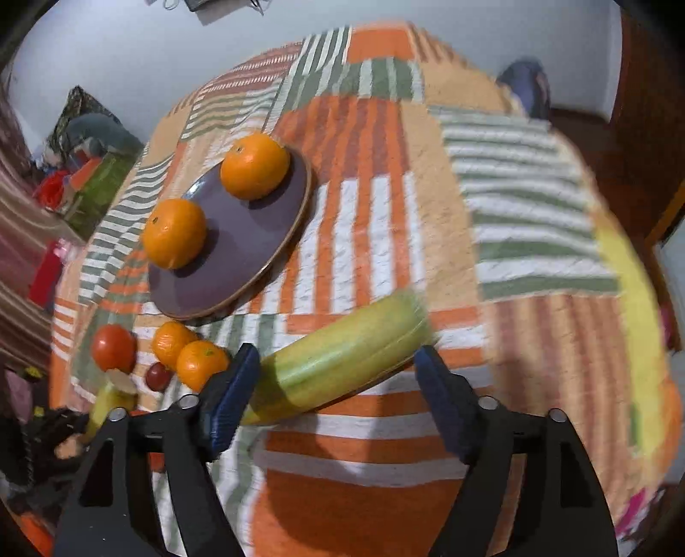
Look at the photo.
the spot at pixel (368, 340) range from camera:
11 cm
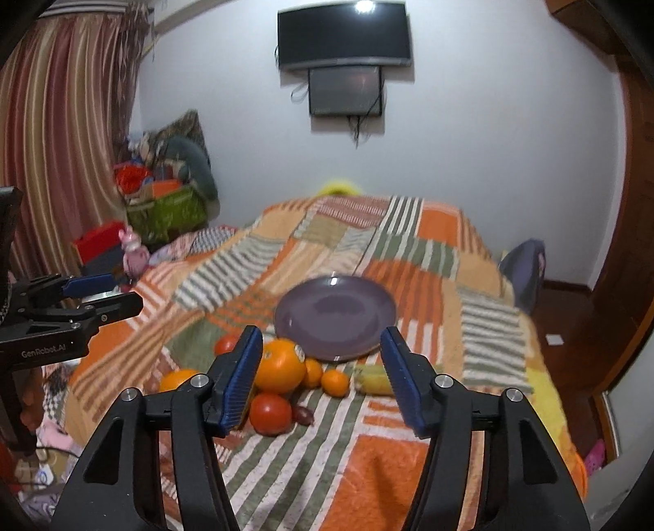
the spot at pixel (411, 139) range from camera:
117 cm
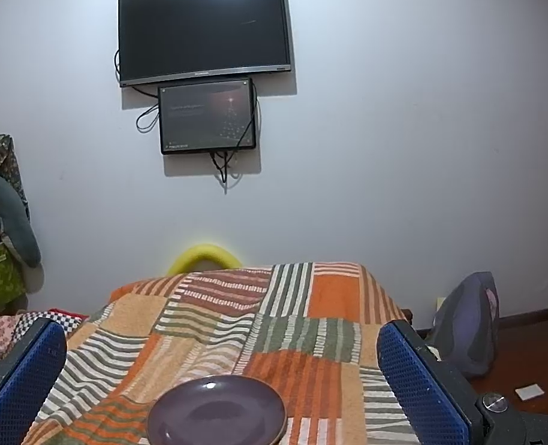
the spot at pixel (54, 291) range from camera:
162 cm
